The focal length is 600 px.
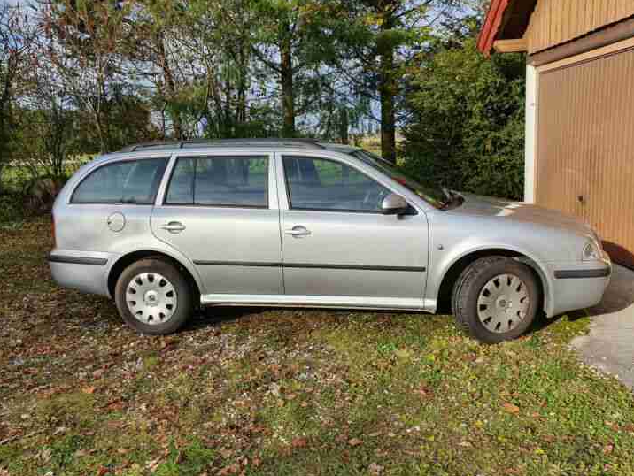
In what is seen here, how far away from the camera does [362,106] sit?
56.0ft

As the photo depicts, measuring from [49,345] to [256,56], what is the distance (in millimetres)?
10345

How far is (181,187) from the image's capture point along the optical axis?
5295 mm

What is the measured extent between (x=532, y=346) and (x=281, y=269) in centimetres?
213

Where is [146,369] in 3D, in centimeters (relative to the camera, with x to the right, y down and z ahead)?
(-133, 102, 468)

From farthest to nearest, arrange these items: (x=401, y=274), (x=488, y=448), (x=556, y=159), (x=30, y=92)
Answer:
(x=30, y=92)
(x=556, y=159)
(x=401, y=274)
(x=488, y=448)

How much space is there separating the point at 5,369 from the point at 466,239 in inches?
151

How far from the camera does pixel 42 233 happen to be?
36.2 ft

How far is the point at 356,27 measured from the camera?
15.8 meters

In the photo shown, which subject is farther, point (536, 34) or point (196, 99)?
point (196, 99)

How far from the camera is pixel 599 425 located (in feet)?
11.7

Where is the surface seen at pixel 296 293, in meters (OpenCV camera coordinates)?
(-0.18, 0.48, 5.16)

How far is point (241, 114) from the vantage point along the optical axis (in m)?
13.8

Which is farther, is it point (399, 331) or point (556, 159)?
point (556, 159)

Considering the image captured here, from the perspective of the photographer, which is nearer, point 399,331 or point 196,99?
point 399,331

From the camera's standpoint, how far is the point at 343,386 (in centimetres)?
424

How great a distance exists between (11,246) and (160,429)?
291 inches

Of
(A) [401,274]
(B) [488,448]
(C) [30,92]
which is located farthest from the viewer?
(C) [30,92]

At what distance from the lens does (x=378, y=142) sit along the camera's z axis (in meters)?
17.7

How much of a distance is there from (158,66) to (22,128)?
125 inches

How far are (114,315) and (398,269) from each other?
296cm

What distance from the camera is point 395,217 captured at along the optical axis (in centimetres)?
488

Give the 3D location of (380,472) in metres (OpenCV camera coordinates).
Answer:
(0.34, 1.25, 3.19)
